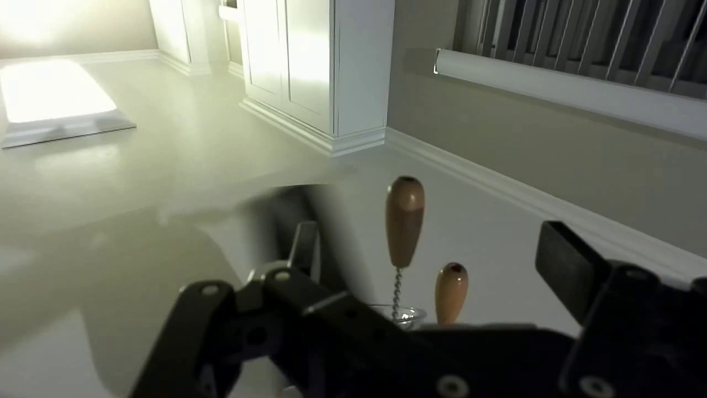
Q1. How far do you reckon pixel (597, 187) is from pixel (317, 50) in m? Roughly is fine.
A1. 1.2m

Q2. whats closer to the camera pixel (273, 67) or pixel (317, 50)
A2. pixel (317, 50)

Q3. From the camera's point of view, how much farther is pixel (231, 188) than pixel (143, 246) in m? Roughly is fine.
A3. 0.4m

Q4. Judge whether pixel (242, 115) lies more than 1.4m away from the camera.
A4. yes

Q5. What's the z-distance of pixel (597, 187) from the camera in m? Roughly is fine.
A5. 1.4m

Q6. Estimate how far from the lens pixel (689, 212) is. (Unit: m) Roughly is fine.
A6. 1.2m

